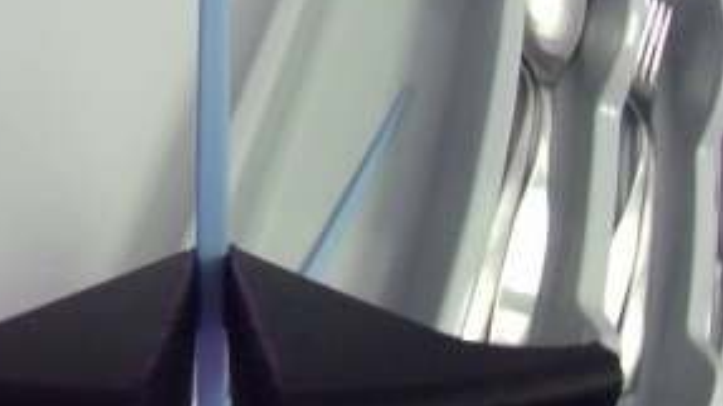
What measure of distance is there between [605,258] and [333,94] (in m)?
0.14

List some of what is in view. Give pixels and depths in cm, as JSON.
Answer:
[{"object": "fork", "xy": [648, 66], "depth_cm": 27.1}, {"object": "spoon", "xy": [552, 6], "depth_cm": 26.0}]

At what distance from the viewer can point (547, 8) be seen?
0.850 feet

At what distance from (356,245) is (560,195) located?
96mm

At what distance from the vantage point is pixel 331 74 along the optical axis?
0.25 m

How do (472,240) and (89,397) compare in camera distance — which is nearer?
(89,397)

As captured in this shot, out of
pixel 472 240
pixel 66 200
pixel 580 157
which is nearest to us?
pixel 472 240

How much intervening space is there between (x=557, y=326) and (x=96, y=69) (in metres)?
0.22

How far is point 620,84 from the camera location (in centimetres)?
24.2

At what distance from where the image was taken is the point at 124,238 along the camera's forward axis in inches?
8.31

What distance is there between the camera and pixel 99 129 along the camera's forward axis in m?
0.22

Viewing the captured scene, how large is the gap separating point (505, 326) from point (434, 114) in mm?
96

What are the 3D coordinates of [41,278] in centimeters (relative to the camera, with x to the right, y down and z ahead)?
(-12.2, 3.3, 19.8)

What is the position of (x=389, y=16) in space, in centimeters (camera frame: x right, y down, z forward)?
(1.5, -8.8, 26.5)

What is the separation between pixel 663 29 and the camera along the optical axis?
0.906 feet

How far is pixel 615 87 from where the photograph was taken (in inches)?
9.54

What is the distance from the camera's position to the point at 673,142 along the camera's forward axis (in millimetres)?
267

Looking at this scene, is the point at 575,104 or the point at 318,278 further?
the point at 575,104
